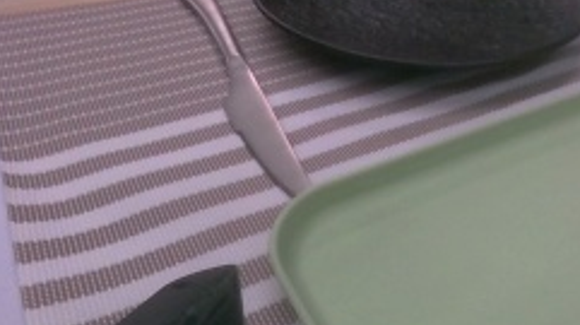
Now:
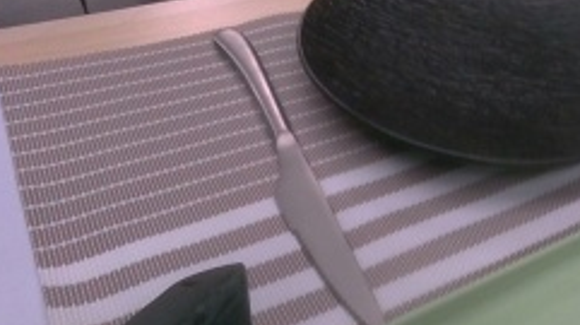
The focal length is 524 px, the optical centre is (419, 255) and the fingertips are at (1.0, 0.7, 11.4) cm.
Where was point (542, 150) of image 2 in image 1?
[475, 59]
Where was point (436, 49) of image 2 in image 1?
out of view
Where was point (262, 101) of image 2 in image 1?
[217, 35]
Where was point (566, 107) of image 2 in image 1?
[502, 31]
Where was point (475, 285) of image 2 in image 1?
[401, 160]
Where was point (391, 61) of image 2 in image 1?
[339, 2]
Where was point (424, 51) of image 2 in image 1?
out of view
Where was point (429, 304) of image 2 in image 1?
[353, 171]
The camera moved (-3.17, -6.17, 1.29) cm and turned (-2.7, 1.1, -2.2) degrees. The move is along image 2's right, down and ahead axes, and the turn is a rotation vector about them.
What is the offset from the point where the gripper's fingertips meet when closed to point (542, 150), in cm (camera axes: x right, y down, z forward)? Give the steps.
In image 1: (475, 59)
Lens distortion: small
With the camera's turn undone = (475, 59) rotated by (2.7, -1.1, 2.2) degrees = (474, 33)
Disparity in y = 33 - 150 = -117 px
Pixels from centre = 33 - 255 = -222 px
Depth = (focal length * move down - pixels from centre * move ahead) / disparity = (524 * (-6.17) - (-222) * 1.29) / (-117) = (-3233.08 - (-286.38)) / (-117) = -2946.7 / (-117) = 25.2 cm
Right of the camera = (x - centre x) * depth / focal length = (542 - 419) * 25.2 / 524 = 5.9 cm
Down from the camera = (y - centre y) * depth / focal length = (150 - 255) * 25.2 / 524 = -5.0 cm
From the fingertips = (right, down, depth) - fingertips = (5.9, -5.0, 25.2) - (1.0, 0.7, 11.4) = (4.9, -5.7, 13.8) cm
Between the fingers? no
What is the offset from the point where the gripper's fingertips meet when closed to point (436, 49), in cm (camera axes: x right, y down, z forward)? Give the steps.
In image 1: out of view, so can't triangulate
Depth by eye ~ 31.0 cm
Right of the camera = (x - centre x) * depth / focal length = (436 - 419) * 31.0 / 524 = 1.0 cm
Down from the camera = (y - centre y) * depth / focal length = (49 - 255) * 31.0 / 524 = -12.2 cm
From the fingertips = (right, down, depth) - fingertips = (1.0, -12.2, 31.0) - (1.0, 0.7, 11.4) = (0.0, -12.9, 19.6) cm
Between the fingers? no
